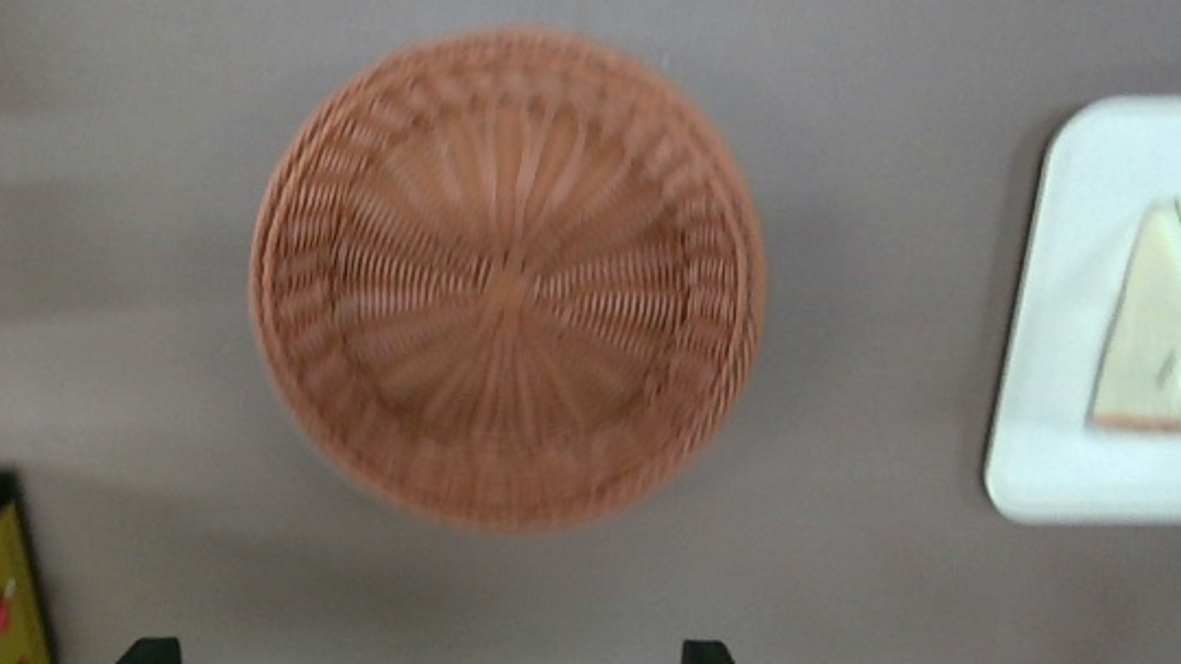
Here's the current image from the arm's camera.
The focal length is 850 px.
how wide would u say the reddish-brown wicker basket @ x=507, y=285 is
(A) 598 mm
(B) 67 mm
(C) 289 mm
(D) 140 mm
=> (C)
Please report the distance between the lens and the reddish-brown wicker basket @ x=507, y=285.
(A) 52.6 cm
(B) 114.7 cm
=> (A)
